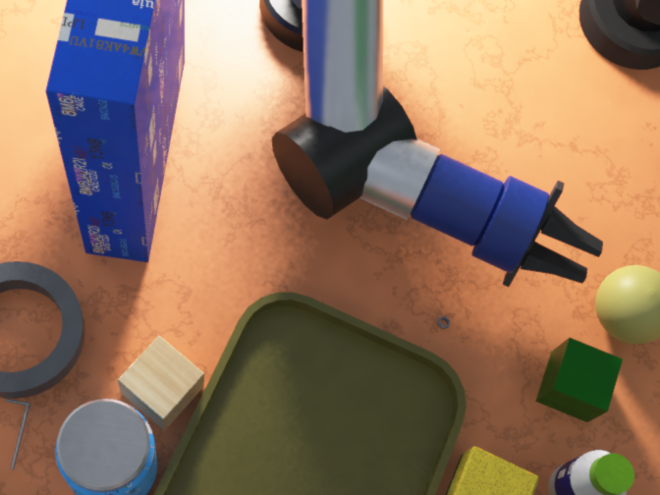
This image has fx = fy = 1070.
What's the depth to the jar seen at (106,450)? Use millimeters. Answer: 735
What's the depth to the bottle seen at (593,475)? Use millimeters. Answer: 800
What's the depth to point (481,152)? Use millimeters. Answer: 978
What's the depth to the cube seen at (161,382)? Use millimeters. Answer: 819
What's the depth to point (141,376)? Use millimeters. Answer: 819
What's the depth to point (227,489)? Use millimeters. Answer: 841
